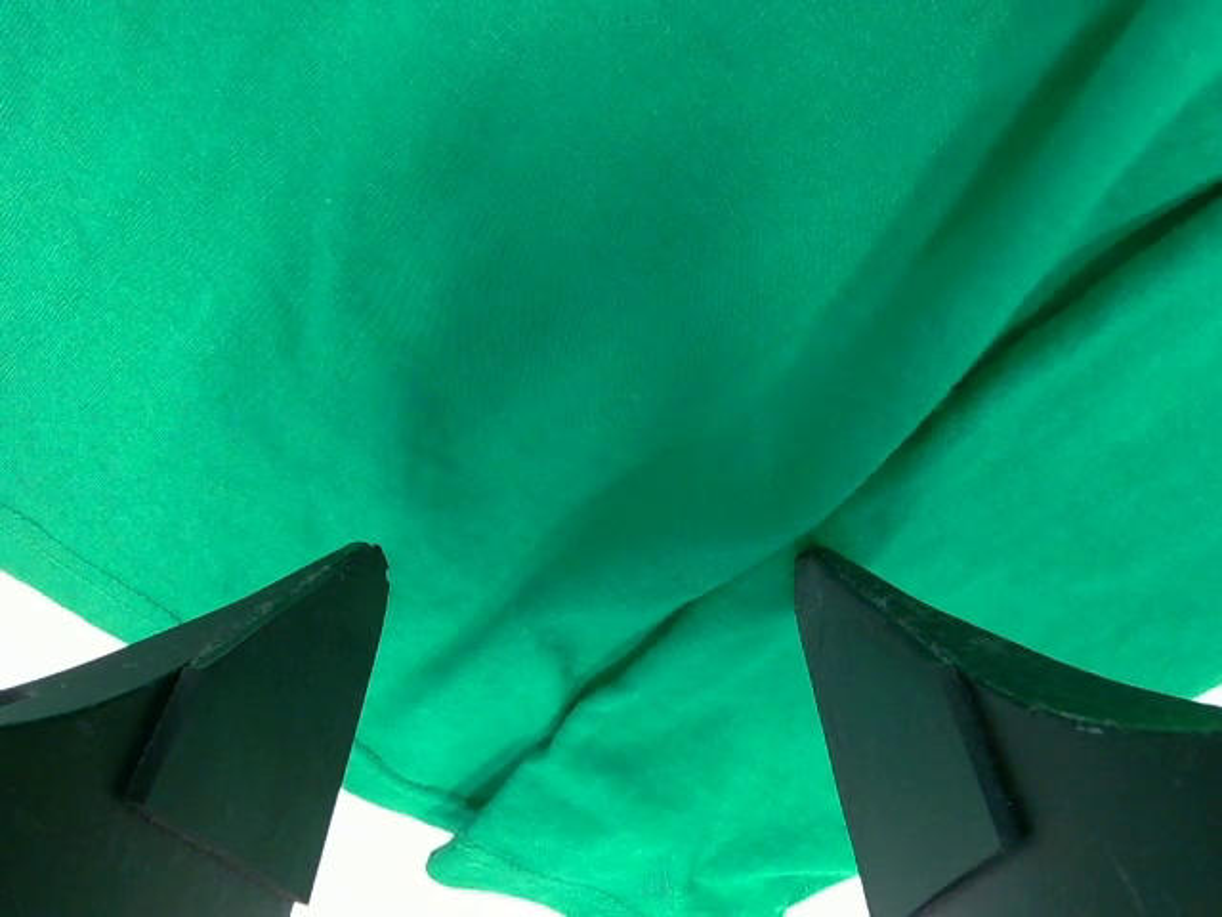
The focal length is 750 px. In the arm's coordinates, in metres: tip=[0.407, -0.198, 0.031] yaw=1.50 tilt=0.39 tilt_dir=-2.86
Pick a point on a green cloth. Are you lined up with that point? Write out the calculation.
Green cloth: at (592, 306)
Spot straight below the gripper: (594, 524)
Error right in the image ≈ 0.001 m
Error up in the image ≈ 0.047 m
Image right, in the arm's axes = (cos(yaw), sin(yaw)) = (cos(1.50), sin(1.50)) = (0.071, 0.997)
Image up, in the arm's axes = (-sin(yaw), cos(yaw)) = (-0.997, 0.071)
Move = error right × image right + error up × image up = 0.001 × (0.071, 0.997) + 0.047 × (-0.997, 0.071) = (-0.047, 0.004) m
Goal = tip + move = (0.407, -0.198) + (-0.047, 0.004) = (0.360, -0.194) m
Length of the move = √((-0.047)² + 0.004²) = 0.047 m
Lined up (within 0.02 m)? 0.047 ≥ 0.02, so no
